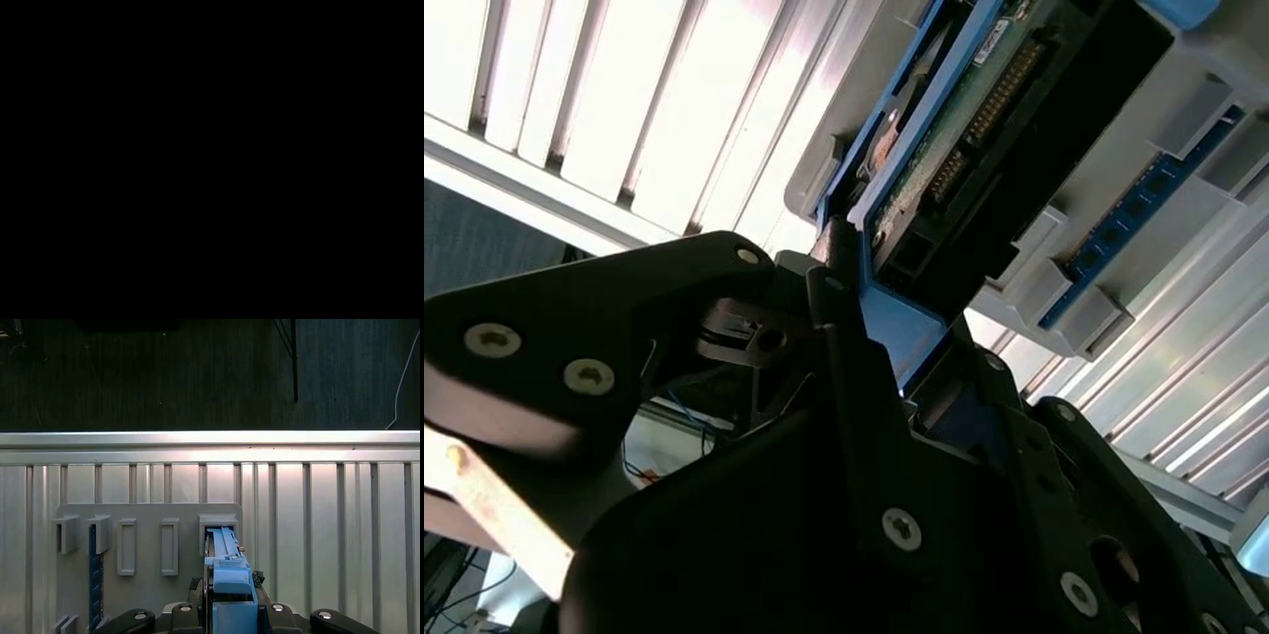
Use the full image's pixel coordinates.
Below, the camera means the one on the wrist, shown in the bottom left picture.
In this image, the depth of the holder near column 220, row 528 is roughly 25.4 cm.
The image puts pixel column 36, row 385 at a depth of 111.4 cm.
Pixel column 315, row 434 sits 29.8 cm from the camera.
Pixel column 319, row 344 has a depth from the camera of 115.2 cm.
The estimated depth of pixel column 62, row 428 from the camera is 111.2 cm.
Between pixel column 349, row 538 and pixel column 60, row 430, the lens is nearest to pixel column 349, row 538.
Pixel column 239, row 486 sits 29.8 cm from the camera.
